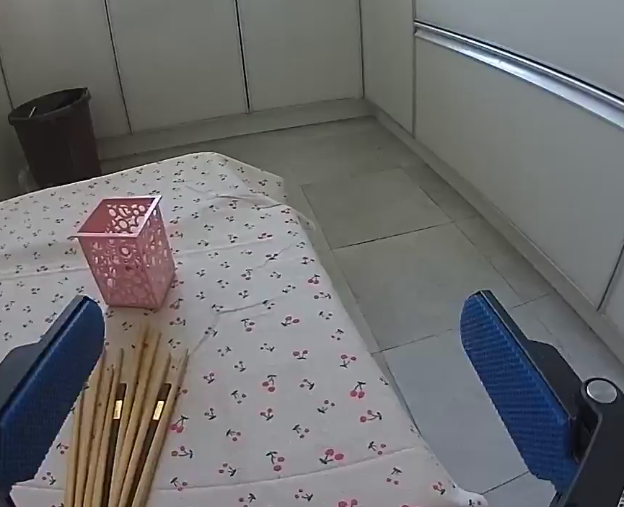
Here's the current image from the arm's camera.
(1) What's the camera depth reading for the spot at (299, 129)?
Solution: 149.0 centimetres.
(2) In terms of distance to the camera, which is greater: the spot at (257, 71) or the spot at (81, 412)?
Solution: The spot at (257, 71).
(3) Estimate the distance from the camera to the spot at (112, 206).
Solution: 45.6 centimetres.
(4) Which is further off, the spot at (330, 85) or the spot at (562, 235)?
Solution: The spot at (330, 85).
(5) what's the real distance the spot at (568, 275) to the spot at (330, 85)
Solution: 103.3 centimetres.
